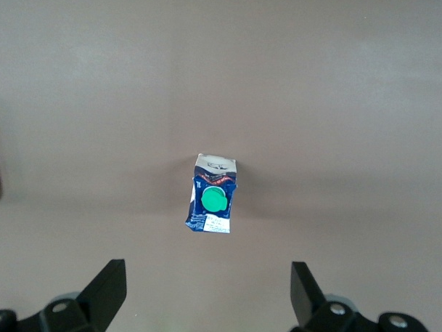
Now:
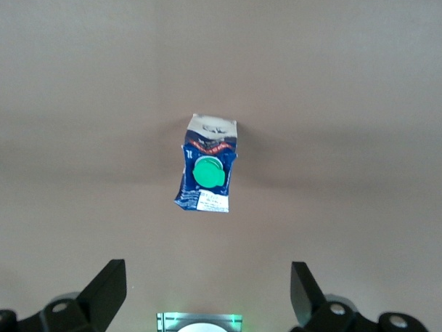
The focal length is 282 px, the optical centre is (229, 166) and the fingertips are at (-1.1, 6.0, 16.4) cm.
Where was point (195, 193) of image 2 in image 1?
[202, 217]
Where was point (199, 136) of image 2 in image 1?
[205, 171]
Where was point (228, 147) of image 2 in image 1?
[230, 179]
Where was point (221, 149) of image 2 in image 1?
[224, 181]
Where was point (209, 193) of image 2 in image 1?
[214, 217]
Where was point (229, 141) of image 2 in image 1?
[230, 175]
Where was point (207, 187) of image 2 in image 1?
[212, 211]
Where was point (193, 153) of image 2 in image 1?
[201, 184]
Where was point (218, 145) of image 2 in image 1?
[221, 178]
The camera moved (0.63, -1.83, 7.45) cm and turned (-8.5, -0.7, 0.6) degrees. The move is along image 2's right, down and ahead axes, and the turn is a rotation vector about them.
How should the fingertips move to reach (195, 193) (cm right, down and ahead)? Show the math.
Match in image 1: (202, 217)
Lens distortion: small
Without the rotation = (202, 217) rotated by (8.5, 0.7, -0.6) degrees = (206, 175)
Disparity in y = 175 - 193 = -18 px
Pixels from centre = 175 - 166 = 9 px
Depth = (focal length × move down - pixels from centre × move ahead) / disparity = (282 × (-1.83) - 9 × 7.45) / (-18) = (-516.06 - 67.05) / (-18) = -583.11 / (-18) = 32.4 cm
Right of the camera = (x - centre x) × depth / focal length = (195 - 229) × 32.4 / 282 = -3.9 cm
Down from the camera = (y - centre y) × depth / focal length = (193 - 166) × 32.4 / 282 = 3.1 cm
From the fingertips = (right, down, depth) - fingertips = (-3.9, 3.1, 32.4) - (-1.1, 6.0, 16.4) = (-2.8, -2.9, 16.0) cm
Would closing now pinch that exact spot? no
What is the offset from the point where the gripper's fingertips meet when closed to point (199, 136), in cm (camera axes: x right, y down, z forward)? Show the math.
Match in image 1: (205, 171)
Lens distortion: small
Without the rotation = (205, 171) rotated by (8.5, 0.7, -0.6) degrees = (208, 129)
Disparity in x = 208 - 199 = 9 px, too small to triangulate
Estimated depth ≈ 37.2 cm
Right of the camera = (x - centre x) × depth / focal length = (199 - 229) × 37.2 / 282 = -4.0 cm
Down from the camera = (y - centre y) × depth / focal length = (136 - 166) × 37.2 / 282 = -4.0 cm
From the fingertips = (right, down, depth) - fingertips = (-4.0, -4.0, 37.2) - (-1.1, 6.0, 16.4) = (-2.9, -10.0, 20.8) cm
Would closing now pinch that exact spot? no
